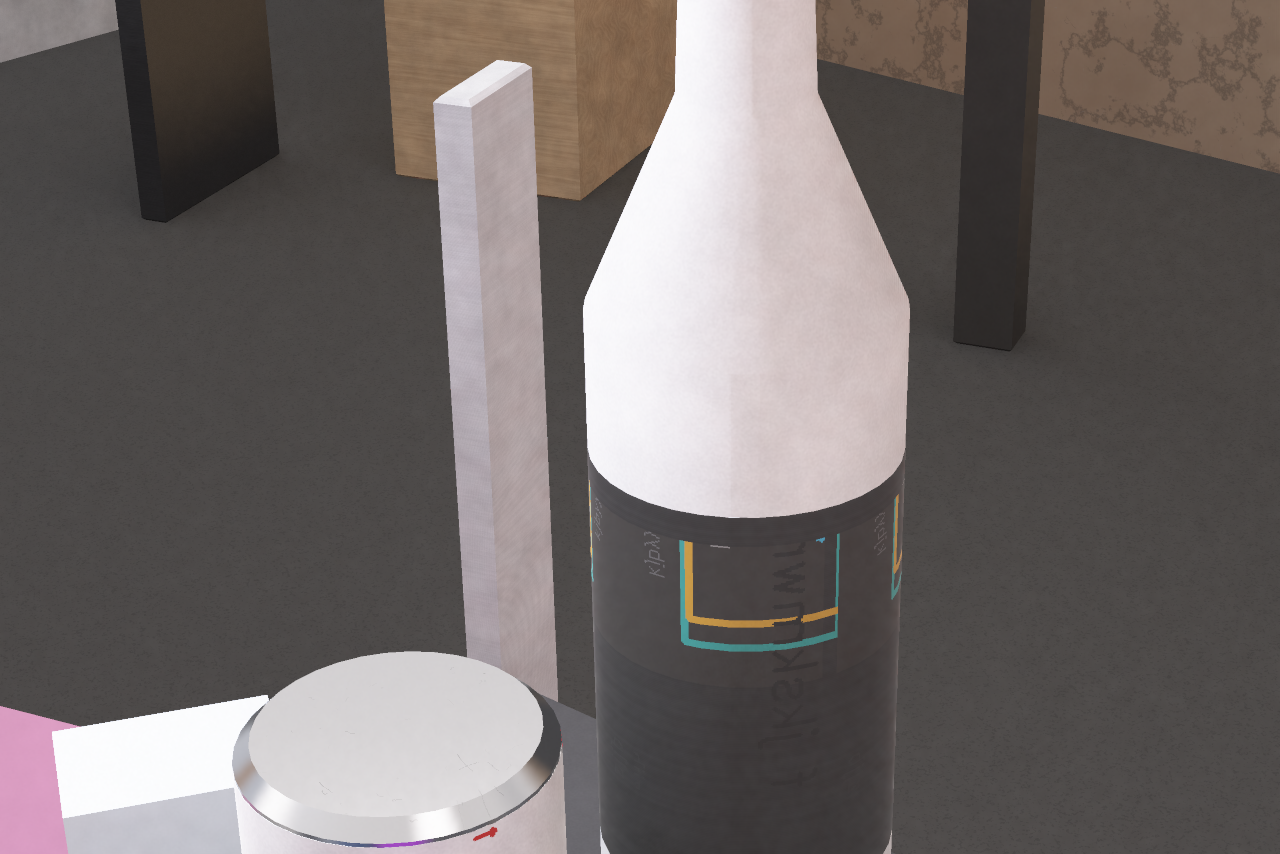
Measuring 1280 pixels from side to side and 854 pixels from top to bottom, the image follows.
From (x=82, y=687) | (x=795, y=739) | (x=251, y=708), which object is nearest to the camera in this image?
(x=795, y=739)

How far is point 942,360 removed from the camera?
2982 mm

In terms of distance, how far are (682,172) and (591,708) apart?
1.799 metres

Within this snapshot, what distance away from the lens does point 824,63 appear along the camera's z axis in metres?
4.081

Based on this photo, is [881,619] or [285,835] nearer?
[285,835]

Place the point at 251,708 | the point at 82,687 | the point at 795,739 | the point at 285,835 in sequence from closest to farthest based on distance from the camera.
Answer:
the point at 285,835 < the point at 795,739 < the point at 251,708 < the point at 82,687

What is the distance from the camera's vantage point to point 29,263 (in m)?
3.332

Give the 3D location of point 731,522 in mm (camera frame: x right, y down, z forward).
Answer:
(21, 22, 529)

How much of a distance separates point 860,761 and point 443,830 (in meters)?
0.121

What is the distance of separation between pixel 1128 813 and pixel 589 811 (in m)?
1.520

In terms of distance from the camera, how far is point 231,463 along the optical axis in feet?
9.070

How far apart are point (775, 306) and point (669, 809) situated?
0.135 metres

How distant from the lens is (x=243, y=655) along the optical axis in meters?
2.383

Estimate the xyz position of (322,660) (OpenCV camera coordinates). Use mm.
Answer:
(-321, 236, 2371)

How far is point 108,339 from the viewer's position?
3.091 m

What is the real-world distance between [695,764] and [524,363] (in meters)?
1.285

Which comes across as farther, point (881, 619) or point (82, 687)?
point (82, 687)

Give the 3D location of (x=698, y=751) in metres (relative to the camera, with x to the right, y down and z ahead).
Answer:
(0.014, 0.077, 0.560)

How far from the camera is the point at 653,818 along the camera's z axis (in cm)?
57.6

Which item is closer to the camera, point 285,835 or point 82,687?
point 285,835

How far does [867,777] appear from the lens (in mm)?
576

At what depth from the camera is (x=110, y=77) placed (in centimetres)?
408.8

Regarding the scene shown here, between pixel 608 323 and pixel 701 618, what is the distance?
0.072 meters
